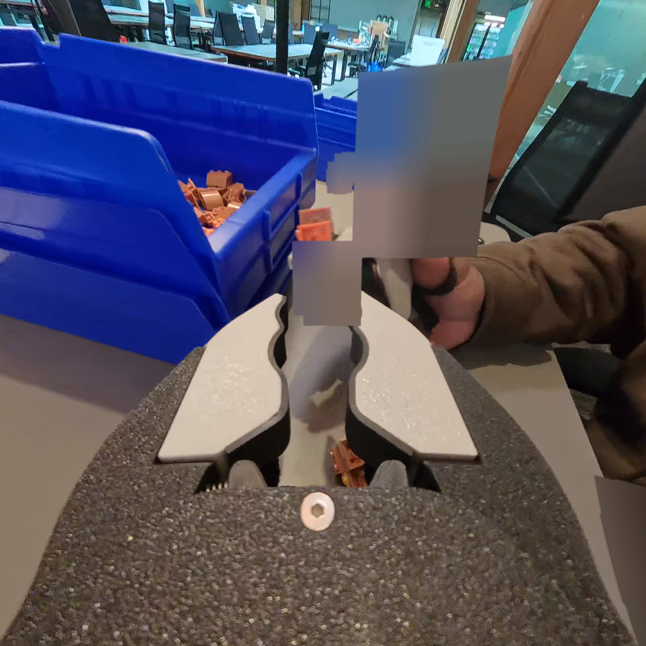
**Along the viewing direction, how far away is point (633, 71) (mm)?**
2405

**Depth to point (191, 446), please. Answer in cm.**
6.5

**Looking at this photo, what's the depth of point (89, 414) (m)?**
0.204

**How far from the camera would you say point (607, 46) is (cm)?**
267.4

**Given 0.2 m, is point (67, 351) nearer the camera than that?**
no

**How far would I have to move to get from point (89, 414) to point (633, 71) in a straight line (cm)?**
421.0

